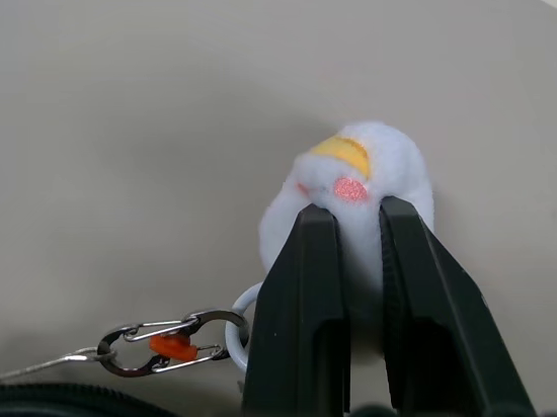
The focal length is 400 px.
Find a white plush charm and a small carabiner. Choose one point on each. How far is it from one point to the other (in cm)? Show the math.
White plush charm: at (371, 163), depth: about 9.1 cm
Small carabiner: at (170, 341), depth: about 10.5 cm
Gap in the image plane: about 6.9 cm
Depth gap = 10.5 - 9.1 = 1.4 cm
Total distance = sqrt(gap in the image plane^2 + depth gap^2) = sqrt(6.9^2 + 1.4^2) = 7.0 cm
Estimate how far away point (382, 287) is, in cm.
7.7
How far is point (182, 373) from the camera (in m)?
0.107
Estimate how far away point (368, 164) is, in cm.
9.0
